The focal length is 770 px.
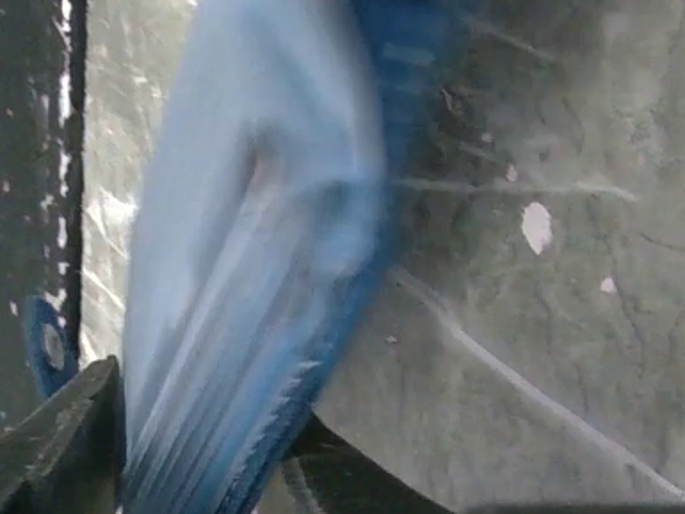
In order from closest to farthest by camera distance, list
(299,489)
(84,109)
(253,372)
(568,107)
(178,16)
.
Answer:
(299,489), (253,372), (568,107), (178,16), (84,109)

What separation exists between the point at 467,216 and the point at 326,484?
3.02 inches

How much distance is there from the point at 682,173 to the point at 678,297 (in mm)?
19

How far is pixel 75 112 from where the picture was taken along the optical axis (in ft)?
0.717

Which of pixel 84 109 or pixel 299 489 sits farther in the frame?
pixel 84 109

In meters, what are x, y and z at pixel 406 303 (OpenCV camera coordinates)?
(0.012, 0.009, 0.160)

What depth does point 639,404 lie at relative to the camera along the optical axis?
0.136m

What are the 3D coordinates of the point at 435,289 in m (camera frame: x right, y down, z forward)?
(0.017, 0.006, 0.156)

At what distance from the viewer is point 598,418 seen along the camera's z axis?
140mm

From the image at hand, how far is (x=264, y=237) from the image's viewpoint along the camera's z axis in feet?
0.346

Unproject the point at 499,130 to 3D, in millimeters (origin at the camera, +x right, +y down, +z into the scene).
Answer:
(27, -22, 145)

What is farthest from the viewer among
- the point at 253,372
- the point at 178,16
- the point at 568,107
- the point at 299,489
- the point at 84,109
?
the point at 84,109

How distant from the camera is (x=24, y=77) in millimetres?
230

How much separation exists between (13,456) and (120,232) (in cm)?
12.9

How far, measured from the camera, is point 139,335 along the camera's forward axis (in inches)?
4.88

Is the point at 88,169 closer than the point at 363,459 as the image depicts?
No

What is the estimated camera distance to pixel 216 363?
10.9 centimetres

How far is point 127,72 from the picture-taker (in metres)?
0.203

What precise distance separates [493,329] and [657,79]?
0.050m

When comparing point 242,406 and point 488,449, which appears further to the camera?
point 488,449

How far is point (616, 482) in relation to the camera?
14.0 cm

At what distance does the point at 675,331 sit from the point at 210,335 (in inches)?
2.93

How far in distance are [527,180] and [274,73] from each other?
0.181 feet
